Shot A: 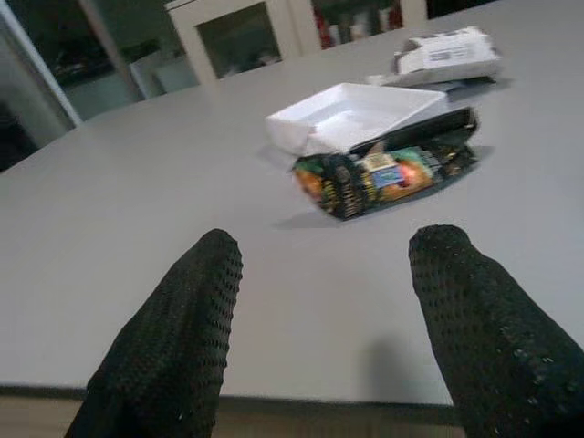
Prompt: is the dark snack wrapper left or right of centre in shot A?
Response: right

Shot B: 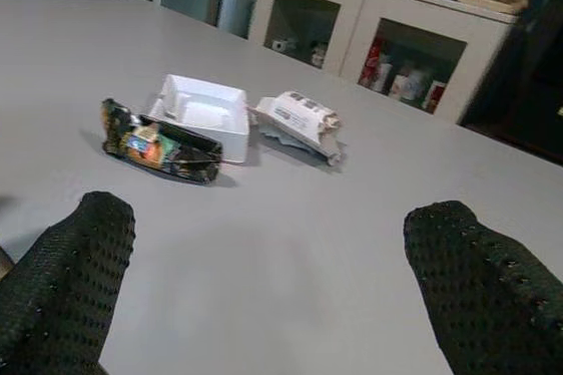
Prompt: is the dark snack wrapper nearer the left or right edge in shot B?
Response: left

